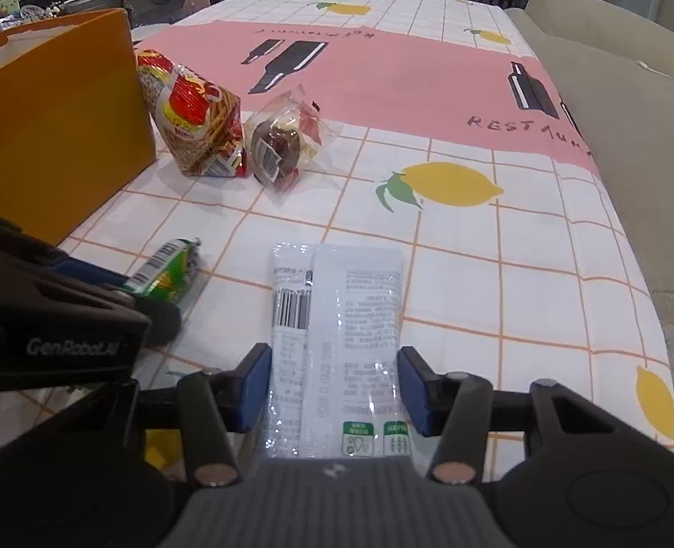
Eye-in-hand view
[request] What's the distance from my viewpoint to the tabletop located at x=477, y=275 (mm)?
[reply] Maybe 202 millimeters.
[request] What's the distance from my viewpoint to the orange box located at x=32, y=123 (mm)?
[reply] Maybe 161 millimeters.
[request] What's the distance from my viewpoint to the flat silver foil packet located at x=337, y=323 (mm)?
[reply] Maybe 152 millimeters.
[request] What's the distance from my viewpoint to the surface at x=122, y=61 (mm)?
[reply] Maybe 200 millimeters.
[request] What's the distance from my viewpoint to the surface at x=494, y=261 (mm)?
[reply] Maybe 209 millimeters.
